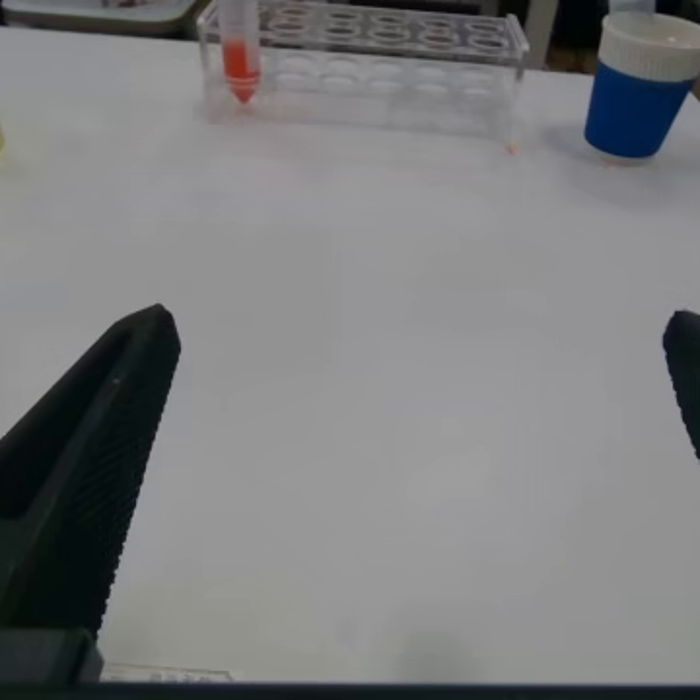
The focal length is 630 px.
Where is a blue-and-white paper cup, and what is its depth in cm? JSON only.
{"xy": [658, 47], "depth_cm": 41.4}
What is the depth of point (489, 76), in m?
0.52
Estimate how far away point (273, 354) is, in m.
0.32
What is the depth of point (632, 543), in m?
0.26
